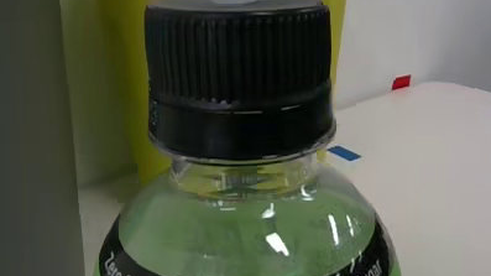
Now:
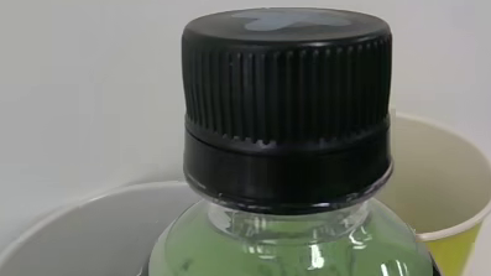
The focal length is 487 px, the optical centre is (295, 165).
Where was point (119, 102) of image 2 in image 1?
out of view
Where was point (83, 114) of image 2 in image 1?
out of view
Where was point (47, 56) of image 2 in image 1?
out of view
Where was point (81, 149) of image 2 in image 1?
out of view
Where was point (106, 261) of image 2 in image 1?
out of view
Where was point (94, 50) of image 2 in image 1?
out of view
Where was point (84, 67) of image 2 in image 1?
out of view
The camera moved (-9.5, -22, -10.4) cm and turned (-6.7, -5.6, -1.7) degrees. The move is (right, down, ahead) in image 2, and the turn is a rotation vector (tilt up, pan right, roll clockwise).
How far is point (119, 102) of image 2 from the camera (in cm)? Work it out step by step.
Match in image 1: out of view, so can't triangulate
Depth by eye ≈ 37.6 cm
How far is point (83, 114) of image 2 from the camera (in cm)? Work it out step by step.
Match in image 1: out of view, so can't triangulate
Depth by eye ≈ 36.3 cm
